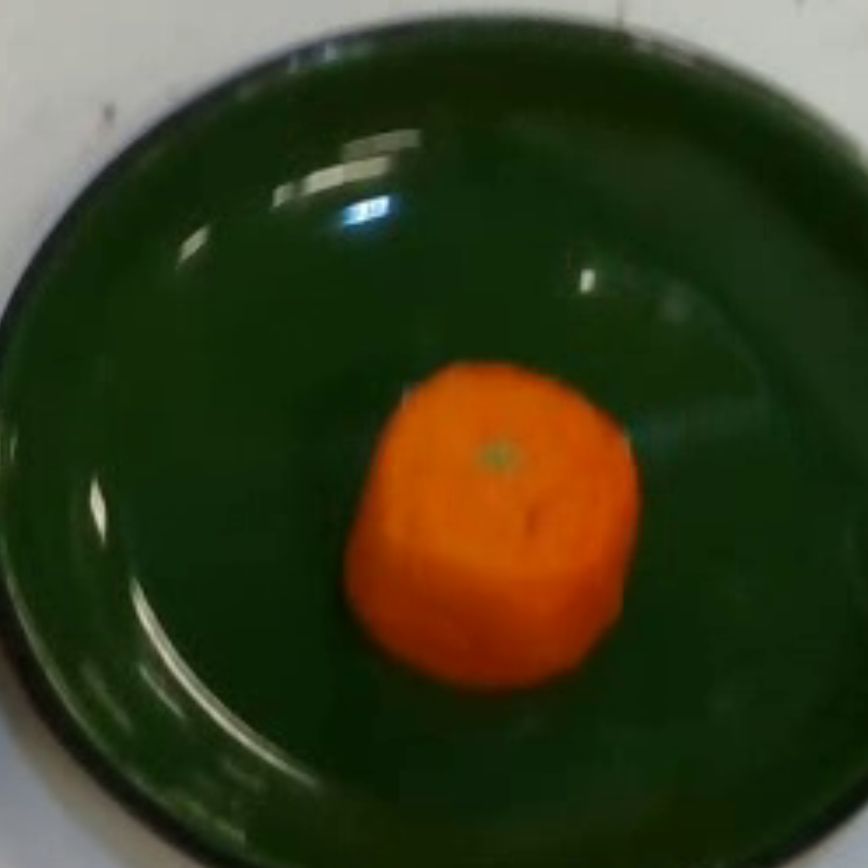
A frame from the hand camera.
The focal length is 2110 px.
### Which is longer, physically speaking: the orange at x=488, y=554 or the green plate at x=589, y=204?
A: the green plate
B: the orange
A: the green plate

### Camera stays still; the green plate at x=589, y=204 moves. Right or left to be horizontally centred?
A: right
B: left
B: left

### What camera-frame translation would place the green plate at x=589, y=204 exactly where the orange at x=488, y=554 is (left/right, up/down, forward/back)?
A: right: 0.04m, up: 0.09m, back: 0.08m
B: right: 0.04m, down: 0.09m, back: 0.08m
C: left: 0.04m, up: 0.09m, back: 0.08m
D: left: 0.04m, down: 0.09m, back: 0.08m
D: left: 0.04m, down: 0.09m, back: 0.08m

